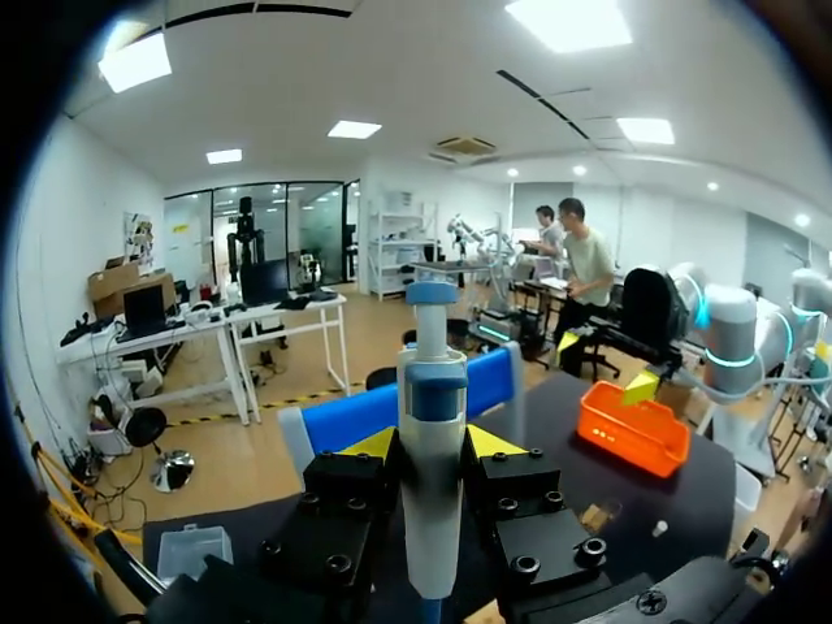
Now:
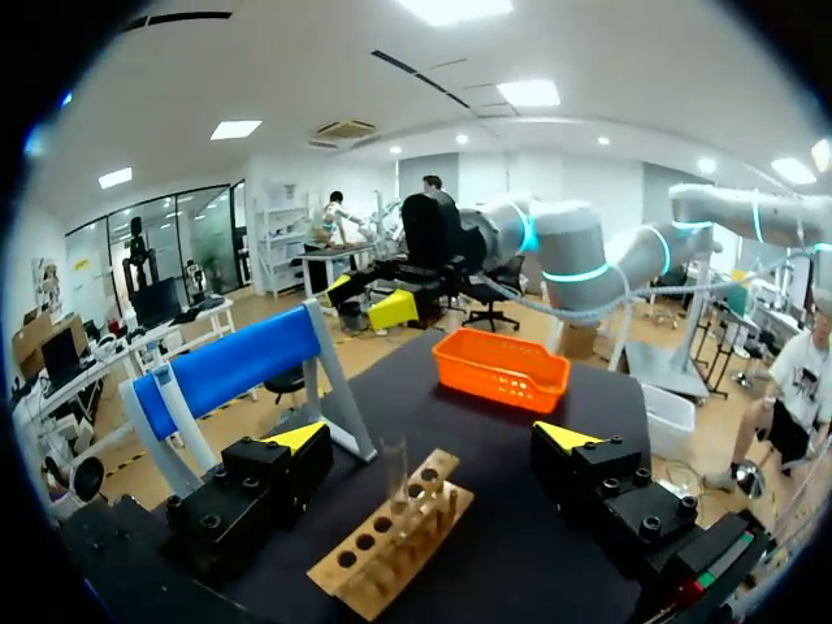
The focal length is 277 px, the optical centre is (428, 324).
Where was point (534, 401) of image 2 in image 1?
[656, 464]
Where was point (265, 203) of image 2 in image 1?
[380, 206]
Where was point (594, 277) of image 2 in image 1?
[746, 365]
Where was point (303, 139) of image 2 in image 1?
[422, 149]
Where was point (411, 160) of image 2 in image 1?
[526, 184]
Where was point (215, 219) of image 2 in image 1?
[325, 212]
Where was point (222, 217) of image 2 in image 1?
[333, 212]
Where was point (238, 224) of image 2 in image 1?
[349, 221]
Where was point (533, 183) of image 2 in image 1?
[645, 224]
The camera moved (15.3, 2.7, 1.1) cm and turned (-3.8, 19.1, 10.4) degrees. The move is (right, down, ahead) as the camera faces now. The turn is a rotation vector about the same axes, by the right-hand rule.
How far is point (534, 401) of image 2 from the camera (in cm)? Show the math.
Match in image 1: (656, 464)
Lens distortion: too large to triangulate
Estimated depth ≈ 51.3 cm
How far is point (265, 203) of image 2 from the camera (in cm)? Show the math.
Match in image 1: (380, 206)
Lens distortion: too large to triangulate
Estimated depth ≈ 377.7 cm
